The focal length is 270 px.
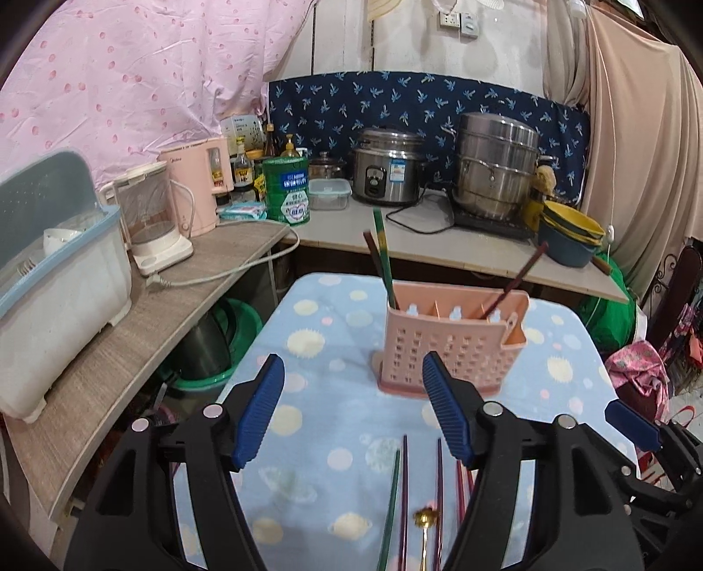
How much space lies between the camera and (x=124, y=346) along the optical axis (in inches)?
11.81

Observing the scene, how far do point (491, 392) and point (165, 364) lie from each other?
0.687 m

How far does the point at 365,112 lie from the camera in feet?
3.172

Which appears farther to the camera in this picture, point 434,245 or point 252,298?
point 252,298

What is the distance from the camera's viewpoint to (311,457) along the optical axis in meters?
0.273

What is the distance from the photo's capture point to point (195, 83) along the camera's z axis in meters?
0.584

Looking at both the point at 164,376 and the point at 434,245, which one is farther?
the point at 434,245

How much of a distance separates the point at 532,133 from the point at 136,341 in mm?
1047

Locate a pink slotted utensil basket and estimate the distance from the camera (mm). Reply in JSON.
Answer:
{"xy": [455, 347], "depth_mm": 288}

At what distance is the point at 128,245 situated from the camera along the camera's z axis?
473 mm

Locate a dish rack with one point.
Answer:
[53,281]

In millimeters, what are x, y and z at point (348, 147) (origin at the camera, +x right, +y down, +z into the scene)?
(-17, -612, 1095)

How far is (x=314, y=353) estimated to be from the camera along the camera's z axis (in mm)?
416

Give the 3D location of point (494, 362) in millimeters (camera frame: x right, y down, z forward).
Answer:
(181, 98, 299)

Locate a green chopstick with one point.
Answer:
(382, 254)

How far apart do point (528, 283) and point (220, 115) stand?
1.210 metres

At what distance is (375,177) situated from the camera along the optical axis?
829 mm

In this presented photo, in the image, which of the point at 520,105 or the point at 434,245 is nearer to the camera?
the point at 434,245

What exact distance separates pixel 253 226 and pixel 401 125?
0.745 metres

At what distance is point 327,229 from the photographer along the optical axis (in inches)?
28.57
